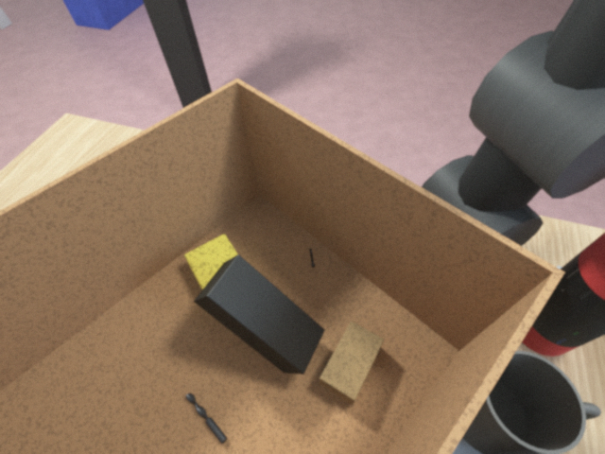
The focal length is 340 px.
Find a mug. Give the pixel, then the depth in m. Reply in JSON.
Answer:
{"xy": [530, 410], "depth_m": 0.388}

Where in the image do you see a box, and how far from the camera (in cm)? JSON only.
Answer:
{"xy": [261, 316], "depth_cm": 38.7}

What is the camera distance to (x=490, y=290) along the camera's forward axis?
33.1 cm

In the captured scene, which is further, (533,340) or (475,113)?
(533,340)

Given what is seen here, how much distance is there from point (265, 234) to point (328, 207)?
0.144m

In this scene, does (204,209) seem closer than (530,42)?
No

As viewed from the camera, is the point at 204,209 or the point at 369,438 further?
the point at 204,209

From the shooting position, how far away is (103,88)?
74.77 inches

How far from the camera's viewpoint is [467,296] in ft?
1.187

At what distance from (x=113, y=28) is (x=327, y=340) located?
8.818 feet

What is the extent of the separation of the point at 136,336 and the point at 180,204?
0.620ft

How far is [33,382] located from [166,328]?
0.562ft

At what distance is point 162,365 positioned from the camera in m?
0.447

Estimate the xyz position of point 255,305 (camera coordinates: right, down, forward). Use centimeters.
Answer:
(-5.3, 8.9, 38.7)

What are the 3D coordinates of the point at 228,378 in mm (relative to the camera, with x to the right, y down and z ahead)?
(-94, 192, 435)

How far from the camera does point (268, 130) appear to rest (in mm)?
448

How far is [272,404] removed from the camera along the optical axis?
1.367 feet

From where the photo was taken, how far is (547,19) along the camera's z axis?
2.153m

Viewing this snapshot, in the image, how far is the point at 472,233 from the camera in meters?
0.302
